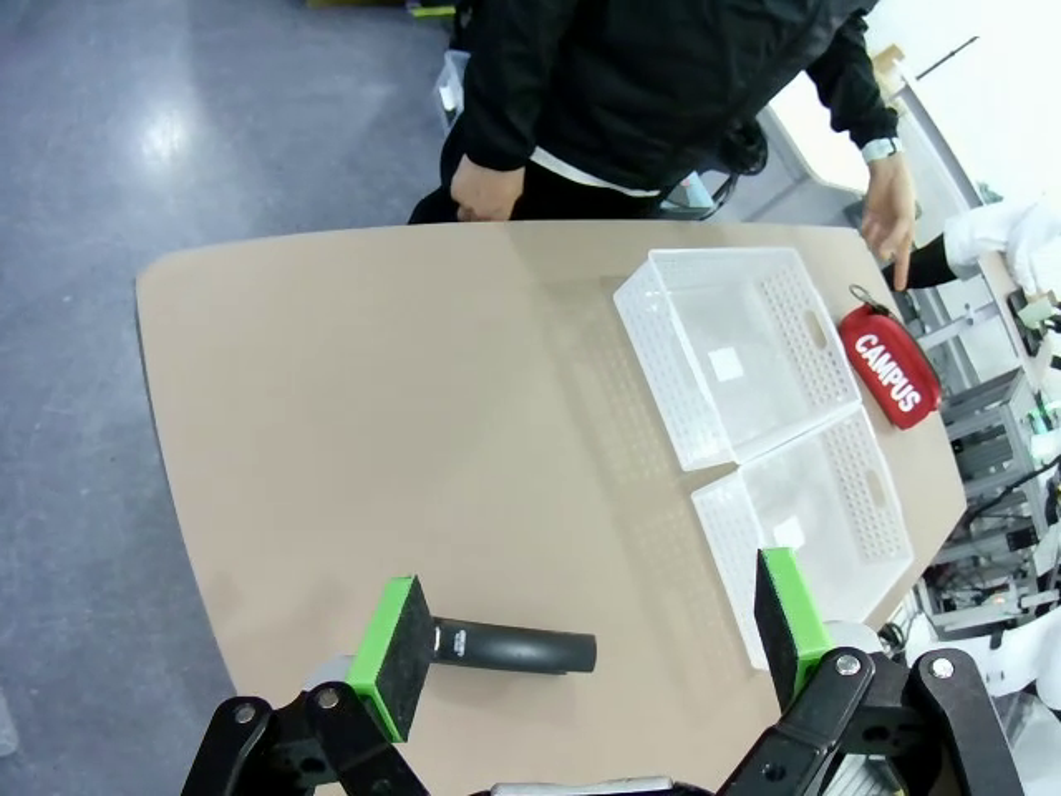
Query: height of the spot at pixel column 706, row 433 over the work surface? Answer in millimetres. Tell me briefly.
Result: It's 51 millimetres up.
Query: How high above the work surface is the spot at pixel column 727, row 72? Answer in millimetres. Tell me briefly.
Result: It's 176 millimetres up.
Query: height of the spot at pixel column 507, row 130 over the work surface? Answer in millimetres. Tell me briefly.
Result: Its height is 42 millimetres.
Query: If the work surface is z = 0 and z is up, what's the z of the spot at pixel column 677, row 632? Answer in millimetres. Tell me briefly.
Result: It's 0 millimetres up.
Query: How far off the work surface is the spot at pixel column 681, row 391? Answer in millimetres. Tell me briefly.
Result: It's 41 millimetres up.
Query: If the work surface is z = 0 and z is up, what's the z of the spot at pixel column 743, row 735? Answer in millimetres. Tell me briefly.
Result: Its height is 0 millimetres.
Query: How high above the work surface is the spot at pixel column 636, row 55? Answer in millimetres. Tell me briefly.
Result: It's 134 millimetres up.
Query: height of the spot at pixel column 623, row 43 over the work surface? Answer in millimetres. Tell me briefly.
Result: Its height is 138 millimetres.
